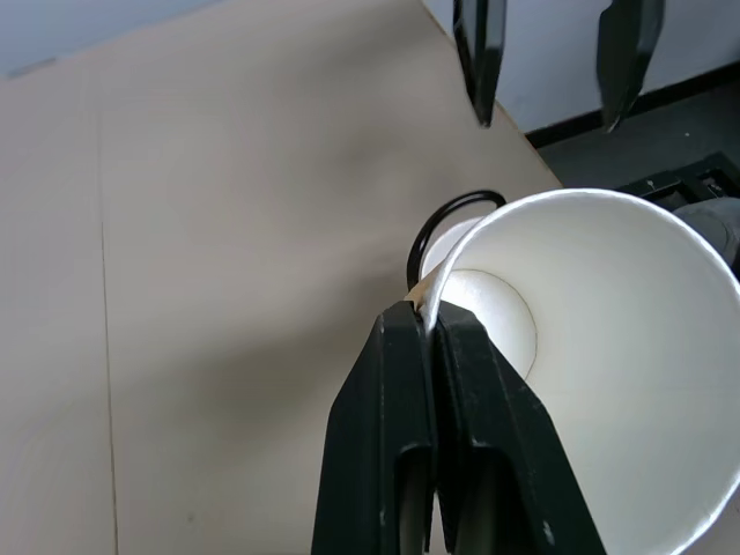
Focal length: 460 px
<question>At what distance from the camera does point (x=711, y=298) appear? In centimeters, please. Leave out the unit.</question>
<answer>9.3</answer>
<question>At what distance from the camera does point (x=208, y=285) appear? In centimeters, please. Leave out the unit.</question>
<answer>36.9</answer>
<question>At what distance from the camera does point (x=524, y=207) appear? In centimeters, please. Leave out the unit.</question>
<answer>8.9</answer>
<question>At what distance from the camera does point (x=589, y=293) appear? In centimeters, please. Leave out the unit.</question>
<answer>12.8</answer>
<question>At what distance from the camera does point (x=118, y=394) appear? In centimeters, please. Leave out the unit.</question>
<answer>33.7</answer>
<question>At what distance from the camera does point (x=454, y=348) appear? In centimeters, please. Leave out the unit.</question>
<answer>7.1</answer>
